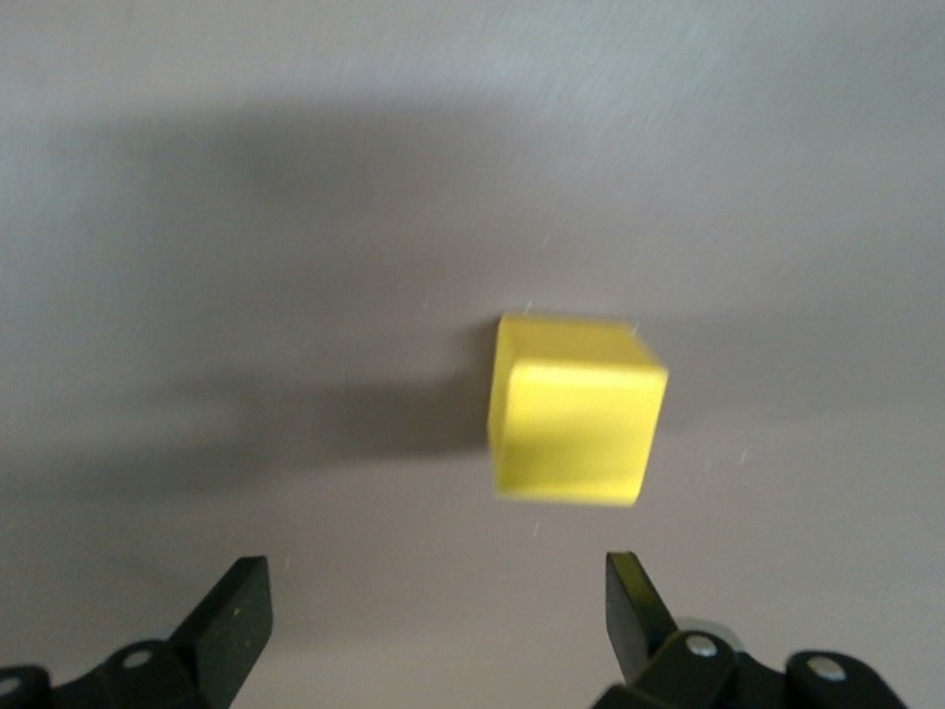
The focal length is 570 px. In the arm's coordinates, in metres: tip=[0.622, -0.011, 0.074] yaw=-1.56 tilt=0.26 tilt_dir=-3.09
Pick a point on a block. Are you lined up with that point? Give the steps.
Block: at (579, 387)
Going straight down, the gripper lands at: (446, 421)
Gap right in the picture ≈ 0.045 m
Gap up in the picture ≈ 0.039 m
Picture right, in the arm's axes = (cos(yaw), sin(yaw)) = (cos(-1.56), sin(-1.56)) = (0.011, -1.000)
Picture up, in the arm's axes = (-sin(yaw), cos(yaw)) = (1.000, 0.011)
Move = gap right × picture right + gap up × picture up = 0.045 × (0.011, -1.000) + 0.039 × (1.000, 0.011) = (0.039, -0.045) m
Goal = tip + move = (0.622, -0.011) + (0.039, -0.045) = (0.661, -0.056) m
Distance to move = √(0.039² + (-0.045)²) = 0.060 m
Lined up (within 0.02 m)? 0.060 ≥ 0.02, so no
